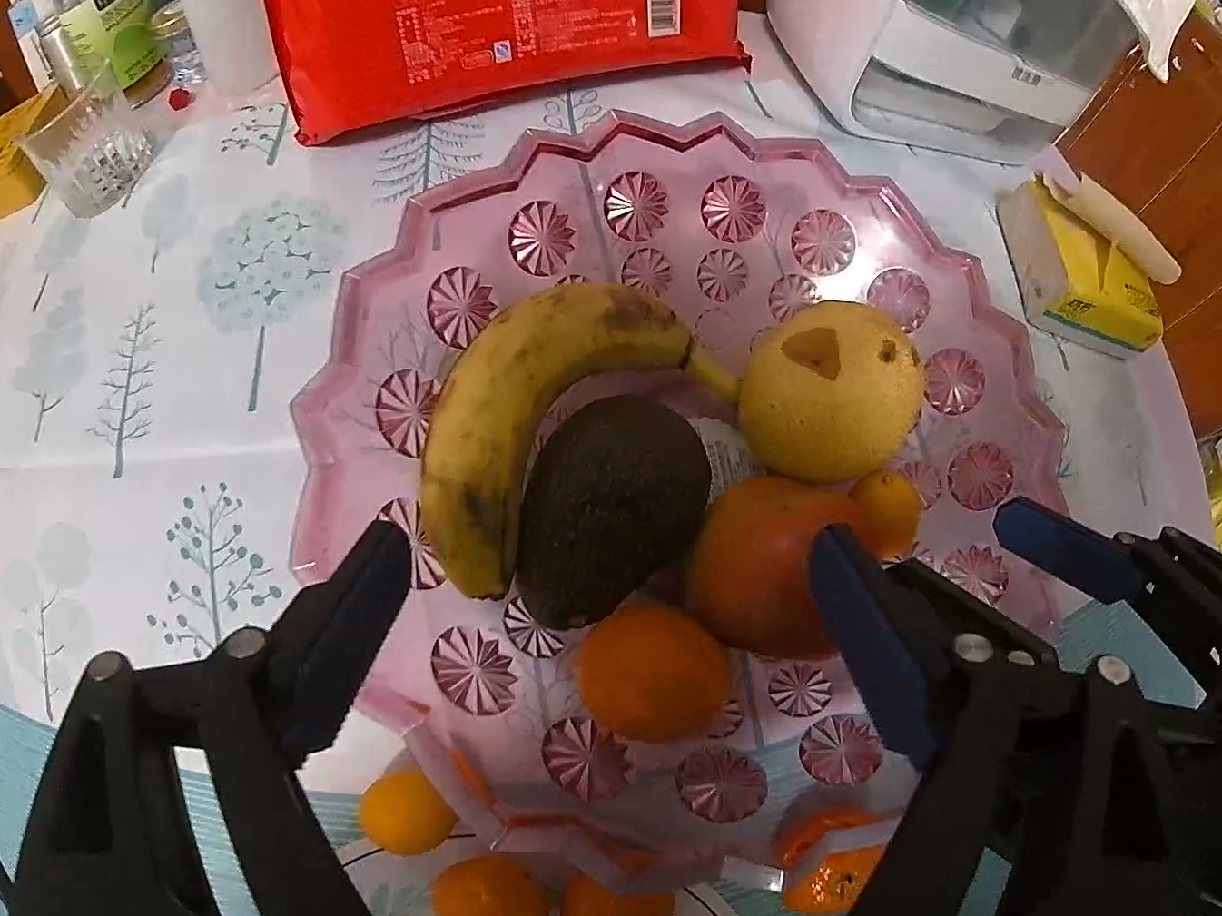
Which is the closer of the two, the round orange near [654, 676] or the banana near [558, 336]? Pretty sure it's the round orange.
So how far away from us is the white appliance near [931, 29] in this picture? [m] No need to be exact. It's 0.23m away.
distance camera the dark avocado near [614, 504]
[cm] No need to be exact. 16cm from the camera.
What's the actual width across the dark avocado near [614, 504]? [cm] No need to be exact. roughly 7cm
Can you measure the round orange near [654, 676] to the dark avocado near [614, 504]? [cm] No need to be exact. Best guess: 5cm.
